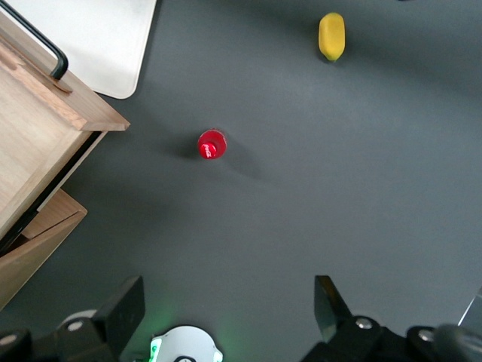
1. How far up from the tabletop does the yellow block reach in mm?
41
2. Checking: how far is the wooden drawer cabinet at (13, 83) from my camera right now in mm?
375
